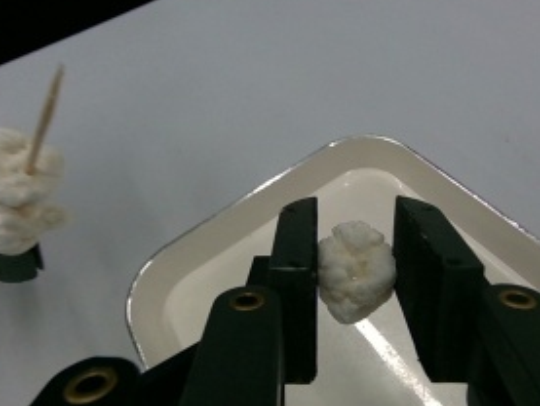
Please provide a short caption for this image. Gripper holding a white puff over a tray
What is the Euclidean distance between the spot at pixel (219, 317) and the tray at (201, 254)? Roughly 0.146 m
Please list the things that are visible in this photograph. Gripper, tray, white puffs, wooden stick, table
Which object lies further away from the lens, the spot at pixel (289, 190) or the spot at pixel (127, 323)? The spot at pixel (289, 190)
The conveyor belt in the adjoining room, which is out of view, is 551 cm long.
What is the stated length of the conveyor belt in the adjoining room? 551 cm
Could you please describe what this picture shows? A dark gripper holds a lumpy white puff above a cream tray on a pale surface, while more white puffy material with a thin wooden stick in it stands to the left.
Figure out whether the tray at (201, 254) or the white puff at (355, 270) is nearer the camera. The white puff
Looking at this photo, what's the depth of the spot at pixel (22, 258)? Roughly 0.188 m
